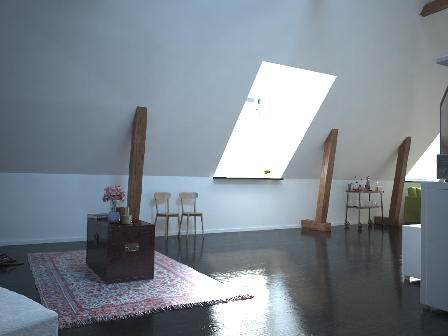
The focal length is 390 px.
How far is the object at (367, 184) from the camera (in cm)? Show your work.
Endpoints: (367, 176), (368, 190)
Physical span ≈ 29.8 cm
Apparent span = sqrt((368 - 367)^2 + (190 - 176)^2) = 14 px
Depth = focal length * physical span / apparent span = 390 * 29.8 / 14 = 830.1 cm
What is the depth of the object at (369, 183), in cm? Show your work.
Endpoints: (368, 176), (370, 190)
Physical span ≈ 30.3 cm
Apparent span = sqrt((370 - 368)^2 + (190 - 176)^2) = 14 px
Depth = focal length * physical span / apparent span = 390 * 30.3 / 14 = 844.1 cm
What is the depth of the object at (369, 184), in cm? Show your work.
Endpoints: (368, 176), (370, 190)
Physical span ≈ 29.6 cm
Apparent span = sqrt((370 - 368)^2 + (190 - 176)^2) = 14 px
Depth = focal length * physical span / apparent span = 390 * 29.6 / 14 = 824.6 cm
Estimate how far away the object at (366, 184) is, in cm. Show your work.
Endpoints: (367, 177), (365, 190)
Physical span ≈ 28.7 cm
Apparent span = sqrt((367 - 365)^2 + (190 - 177)^2) = 13 px
Depth = focal length * physical span / apparent span = 390 * 28.7 / 13 = 861.0 cm
